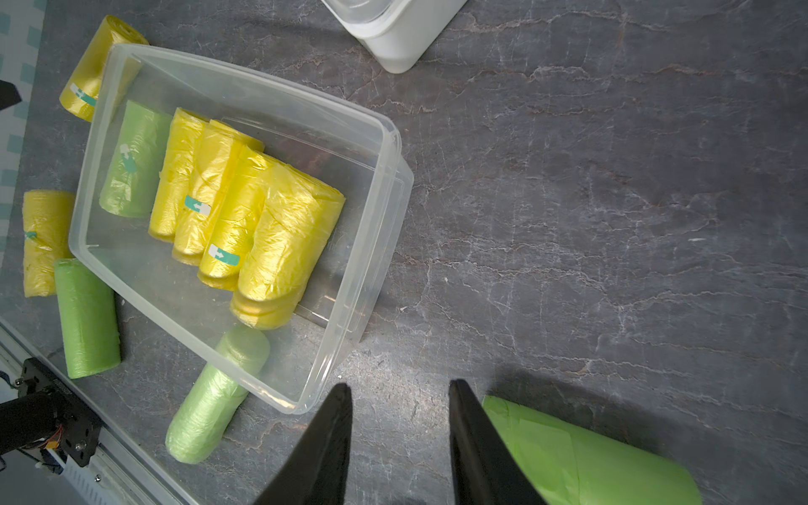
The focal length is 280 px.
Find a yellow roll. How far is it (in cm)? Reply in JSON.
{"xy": [80, 93], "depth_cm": 37.0}
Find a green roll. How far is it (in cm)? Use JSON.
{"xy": [85, 297], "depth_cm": 36.9}
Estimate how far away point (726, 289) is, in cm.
19.2
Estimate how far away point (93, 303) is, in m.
0.37
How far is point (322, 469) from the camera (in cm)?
6.0
